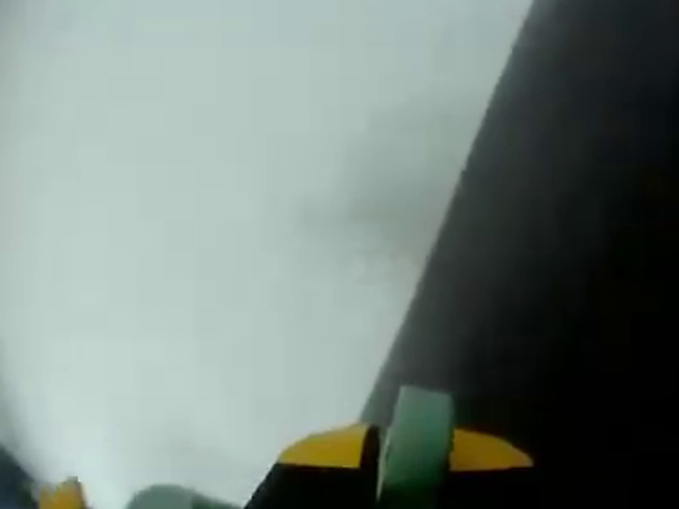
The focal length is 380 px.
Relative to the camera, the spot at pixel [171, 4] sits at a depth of 60 cm.
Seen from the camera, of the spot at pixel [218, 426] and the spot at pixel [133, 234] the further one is the spot at pixel [218, 426].
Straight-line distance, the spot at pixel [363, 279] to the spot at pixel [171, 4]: 68 cm.
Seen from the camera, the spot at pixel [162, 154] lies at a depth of 70 cm.
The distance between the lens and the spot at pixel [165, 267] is 78 cm.
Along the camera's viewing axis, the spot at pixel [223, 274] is 76 cm out.
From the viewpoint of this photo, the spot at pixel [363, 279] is 70 cm away.
